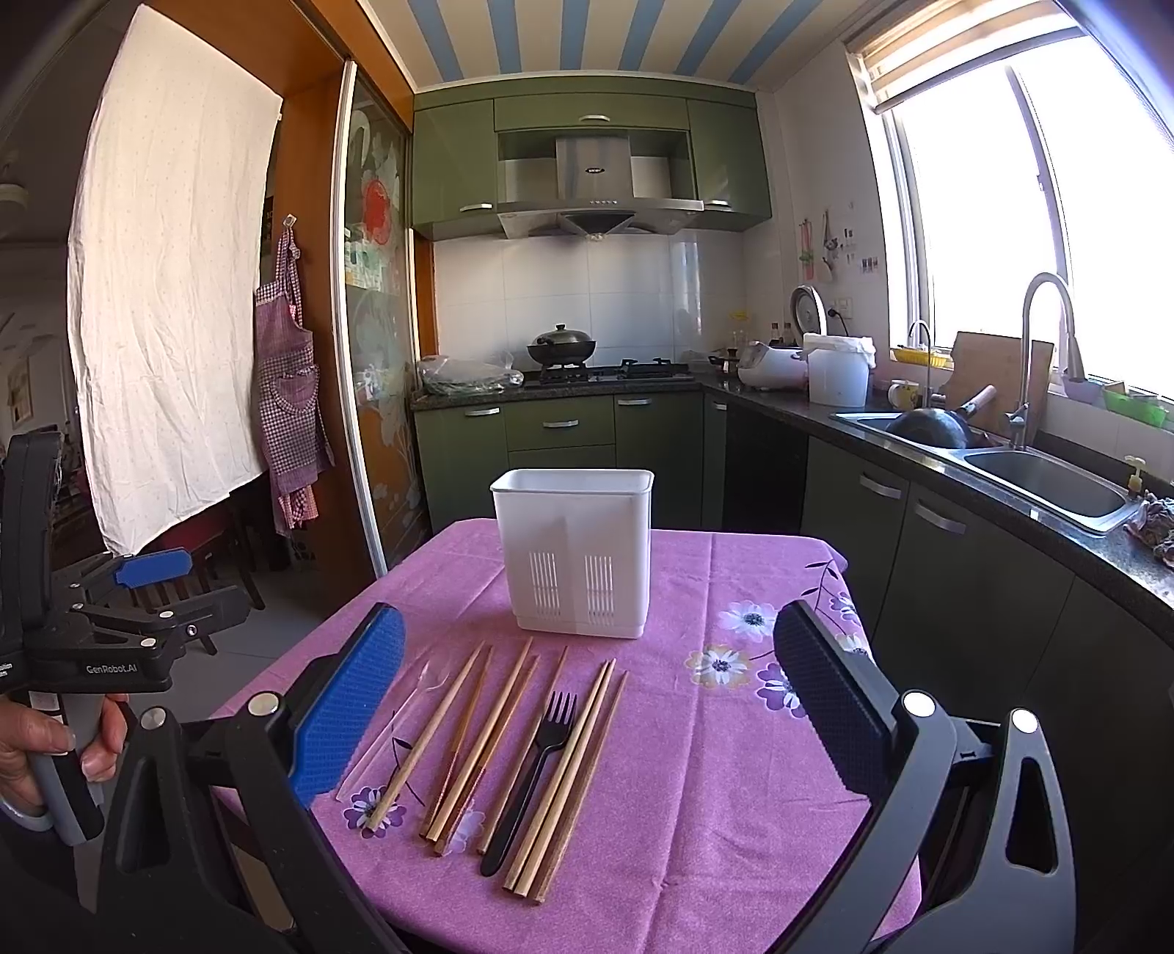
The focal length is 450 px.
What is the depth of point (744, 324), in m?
2.28
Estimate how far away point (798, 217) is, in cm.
168.6
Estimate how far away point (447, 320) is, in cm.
222.6
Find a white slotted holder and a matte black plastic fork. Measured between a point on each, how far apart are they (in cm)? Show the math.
White slotted holder: pixel (573, 551), depth: about 40.1 cm
Matte black plastic fork: pixel (533, 771), depth: about 27.6 cm
Gap in the image plane: about 14.9 cm
Depth gap = 40.1 - 27.6 = 12.5 cm
Total distance = sqrt(gap in the image plane^2 + depth gap^2) = sqrt(14.9^2 + 12.5^2) = 19.4 cm
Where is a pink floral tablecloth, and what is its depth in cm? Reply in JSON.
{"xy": [734, 808], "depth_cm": 23.1}
